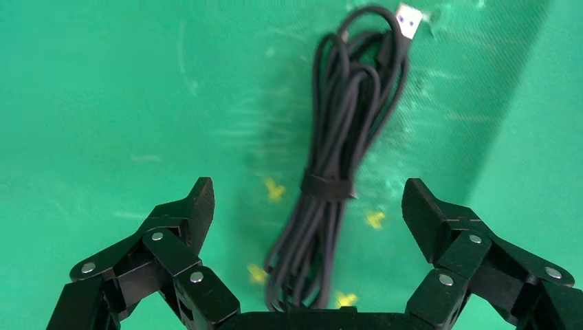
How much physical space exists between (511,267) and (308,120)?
11.8 cm

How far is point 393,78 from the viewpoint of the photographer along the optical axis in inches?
6.23

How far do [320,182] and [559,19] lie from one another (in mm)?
150

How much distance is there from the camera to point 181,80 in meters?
0.178

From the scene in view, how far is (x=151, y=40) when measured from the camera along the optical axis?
17.4cm

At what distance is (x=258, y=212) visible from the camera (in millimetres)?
193

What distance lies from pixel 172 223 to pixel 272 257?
8.6 cm

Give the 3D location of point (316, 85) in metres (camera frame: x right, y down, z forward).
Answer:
(0.013, -0.045, 0.162)

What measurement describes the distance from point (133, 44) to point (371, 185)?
0.166 metres

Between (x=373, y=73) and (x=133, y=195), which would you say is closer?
(x=373, y=73)

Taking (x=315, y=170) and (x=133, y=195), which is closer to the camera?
(x=315, y=170)

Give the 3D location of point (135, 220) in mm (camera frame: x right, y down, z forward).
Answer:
(-107, 35, 203)

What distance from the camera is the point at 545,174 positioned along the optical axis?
173 millimetres

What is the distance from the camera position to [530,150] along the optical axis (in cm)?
17.0

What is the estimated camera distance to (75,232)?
209mm

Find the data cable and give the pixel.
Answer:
(344, 117)

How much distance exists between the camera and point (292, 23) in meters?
0.165

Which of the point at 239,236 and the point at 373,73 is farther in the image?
the point at 239,236
